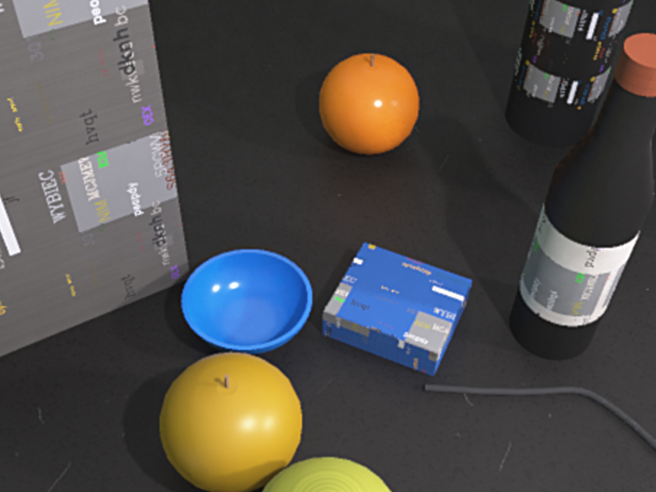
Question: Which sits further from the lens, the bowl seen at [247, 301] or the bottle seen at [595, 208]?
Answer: bowl

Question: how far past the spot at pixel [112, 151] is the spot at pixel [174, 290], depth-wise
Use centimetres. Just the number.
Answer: 10.5

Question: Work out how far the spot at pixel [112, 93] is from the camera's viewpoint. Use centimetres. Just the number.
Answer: 49.4

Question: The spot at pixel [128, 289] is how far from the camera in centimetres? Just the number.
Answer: 60.6

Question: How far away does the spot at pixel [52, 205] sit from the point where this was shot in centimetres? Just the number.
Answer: 52.3

